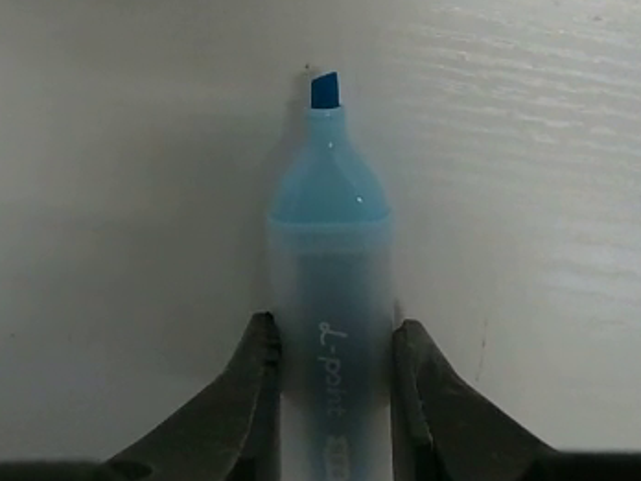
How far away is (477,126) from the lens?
13.4cm

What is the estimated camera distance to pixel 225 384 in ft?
0.348

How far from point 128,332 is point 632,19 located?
115 mm

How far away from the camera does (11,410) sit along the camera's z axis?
16.0 centimetres

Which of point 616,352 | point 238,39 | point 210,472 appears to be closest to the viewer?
point 210,472

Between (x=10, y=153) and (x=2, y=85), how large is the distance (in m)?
0.013

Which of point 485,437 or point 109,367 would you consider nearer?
point 485,437

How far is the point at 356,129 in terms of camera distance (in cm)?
13.5

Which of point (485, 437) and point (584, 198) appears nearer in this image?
point (485, 437)

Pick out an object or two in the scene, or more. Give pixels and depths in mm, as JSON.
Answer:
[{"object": "light blue plastic highlighter", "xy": [326, 234], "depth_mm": 129}]

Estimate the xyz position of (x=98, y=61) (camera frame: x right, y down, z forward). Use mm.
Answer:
(-40, -32, 132)

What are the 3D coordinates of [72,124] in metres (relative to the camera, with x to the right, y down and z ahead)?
(-0.046, -0.022, 0.136)

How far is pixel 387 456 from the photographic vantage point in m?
0.150

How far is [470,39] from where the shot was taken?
129 mm

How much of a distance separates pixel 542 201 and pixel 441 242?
0.021 m

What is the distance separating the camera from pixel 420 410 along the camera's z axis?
9.6cm

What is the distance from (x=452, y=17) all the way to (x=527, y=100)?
0.069ft

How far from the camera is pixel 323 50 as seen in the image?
130mm
